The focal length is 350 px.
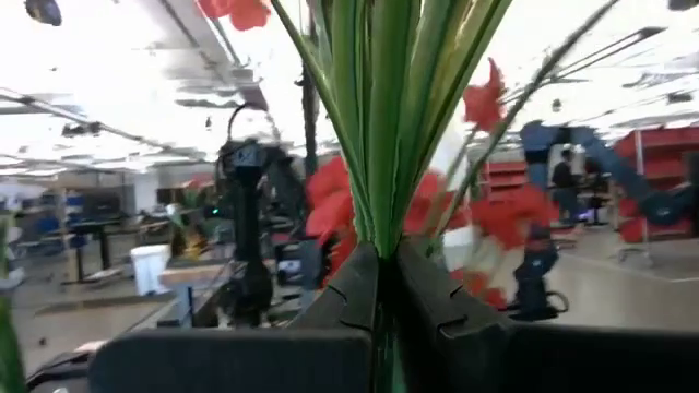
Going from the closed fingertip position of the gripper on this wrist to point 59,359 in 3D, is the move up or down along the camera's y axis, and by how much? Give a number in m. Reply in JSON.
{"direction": "down", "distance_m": 0.303}

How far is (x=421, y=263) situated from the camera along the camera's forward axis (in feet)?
0.28

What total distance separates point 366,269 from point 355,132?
42mm

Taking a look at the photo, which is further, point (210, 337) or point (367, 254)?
point (367, 254)

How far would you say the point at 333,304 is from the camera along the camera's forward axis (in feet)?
0.22

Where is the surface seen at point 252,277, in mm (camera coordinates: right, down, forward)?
(-188, 149, 672)

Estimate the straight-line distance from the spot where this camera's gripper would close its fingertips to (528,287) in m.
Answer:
0.77

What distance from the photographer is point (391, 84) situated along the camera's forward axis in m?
0.10

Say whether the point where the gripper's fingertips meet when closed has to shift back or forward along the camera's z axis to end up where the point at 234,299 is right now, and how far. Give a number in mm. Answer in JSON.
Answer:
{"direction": "forward", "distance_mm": 550}

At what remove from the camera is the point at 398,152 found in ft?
0.33

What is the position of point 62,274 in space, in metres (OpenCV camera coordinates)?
(-3.826, 0.992, 4.627)

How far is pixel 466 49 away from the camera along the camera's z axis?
103 mm

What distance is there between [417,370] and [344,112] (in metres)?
0.07

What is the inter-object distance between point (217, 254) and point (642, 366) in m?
2.25

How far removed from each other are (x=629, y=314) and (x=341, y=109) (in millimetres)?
3845

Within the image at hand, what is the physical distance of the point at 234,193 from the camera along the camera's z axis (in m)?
0.65

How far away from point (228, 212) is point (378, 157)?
607 mm

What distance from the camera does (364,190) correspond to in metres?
0.10

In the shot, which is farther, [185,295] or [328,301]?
[185,295]

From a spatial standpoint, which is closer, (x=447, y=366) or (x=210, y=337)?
(x=210, y=337)

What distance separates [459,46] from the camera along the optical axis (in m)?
0.10

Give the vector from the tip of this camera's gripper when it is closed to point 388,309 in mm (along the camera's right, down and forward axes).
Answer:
(-1, 10, -17)

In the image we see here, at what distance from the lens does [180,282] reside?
5.989 ft

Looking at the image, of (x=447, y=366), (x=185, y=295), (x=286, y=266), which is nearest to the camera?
(x=447, y=366)

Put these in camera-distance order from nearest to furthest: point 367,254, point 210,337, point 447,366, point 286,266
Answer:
1. point 210,337
2. point 447,366
3. point 367,254
4. point 286,266

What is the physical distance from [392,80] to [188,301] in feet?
6.74

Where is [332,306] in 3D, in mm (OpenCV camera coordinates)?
(-4, 20, 66)
